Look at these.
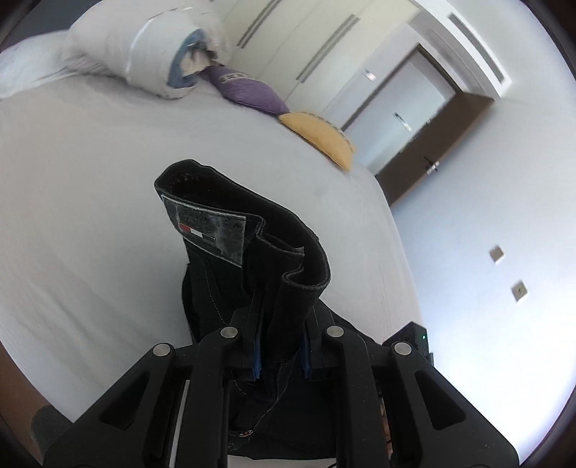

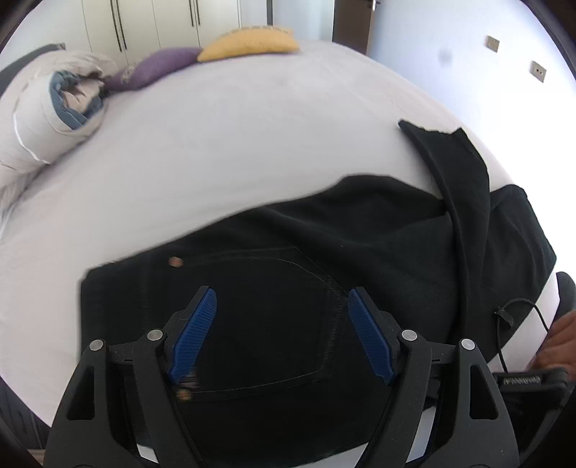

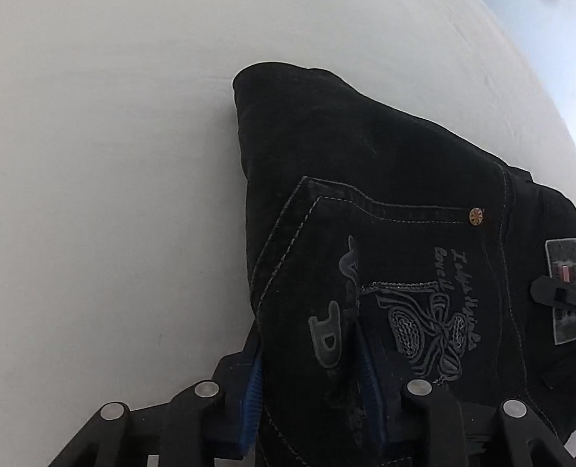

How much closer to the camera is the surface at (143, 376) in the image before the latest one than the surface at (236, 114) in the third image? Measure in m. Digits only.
0.118

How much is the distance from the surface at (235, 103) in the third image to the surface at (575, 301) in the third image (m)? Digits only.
0.268

